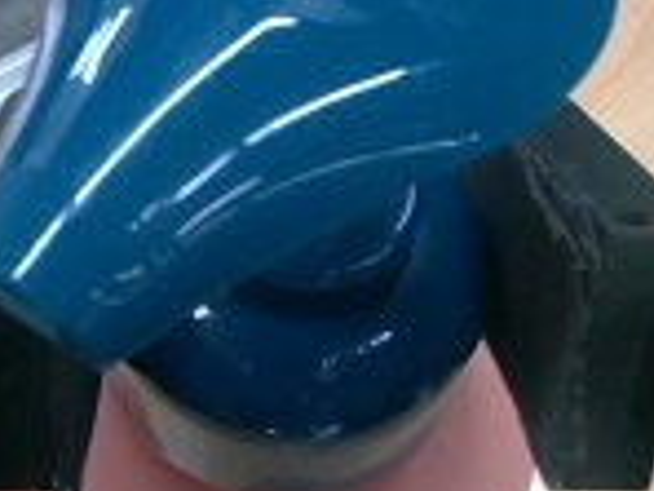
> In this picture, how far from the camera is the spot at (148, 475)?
0.102 metres
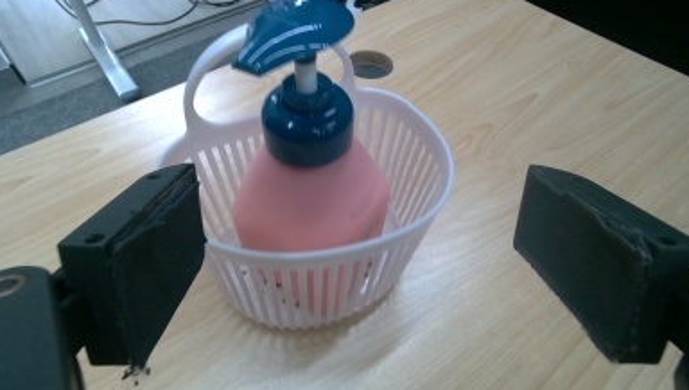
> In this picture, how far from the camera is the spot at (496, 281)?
0.255 metres
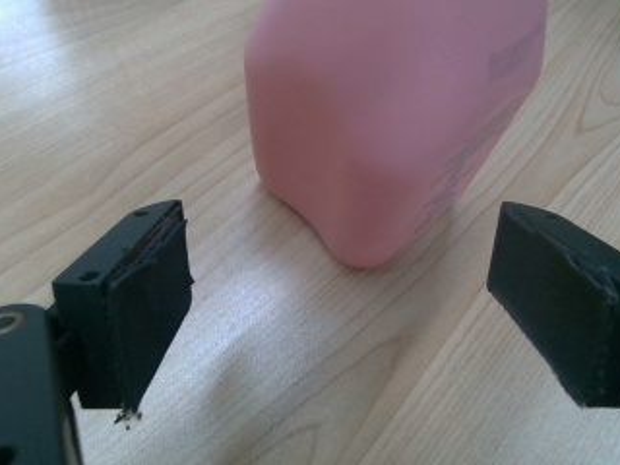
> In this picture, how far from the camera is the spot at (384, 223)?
0.122 metres
